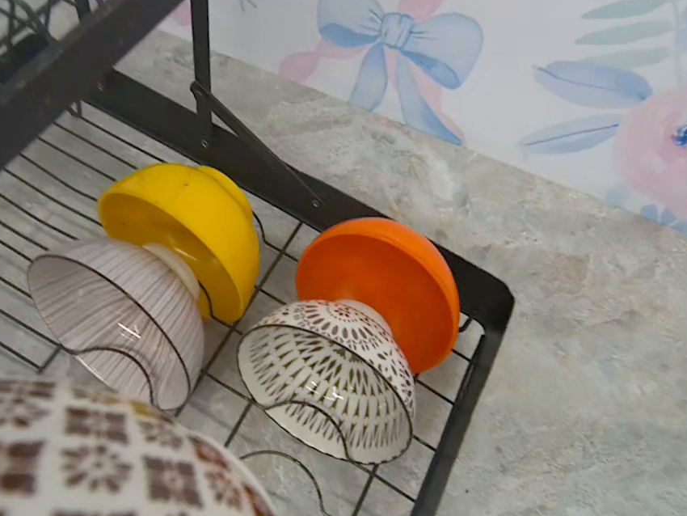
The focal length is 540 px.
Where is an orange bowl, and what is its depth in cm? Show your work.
Pixel: (370, 263)
Edge pixels: (316, 238), (457, 329)
Apparent size = sqrt((457 - 316)^2 + (329 - 238)^2) = 168 px
Physical size: about 10.3 cm
Depth = focal length * physical size / apparent size = 540 * 10.3 / 168 = 33.1 cm
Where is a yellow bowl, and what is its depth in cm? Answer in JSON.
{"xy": [176, 205], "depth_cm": 30.7}
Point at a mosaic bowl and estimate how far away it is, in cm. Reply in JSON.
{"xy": [322, 364], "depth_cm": 36.7}
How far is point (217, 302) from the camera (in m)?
0.358
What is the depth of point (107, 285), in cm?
35.5
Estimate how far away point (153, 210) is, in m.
0.315
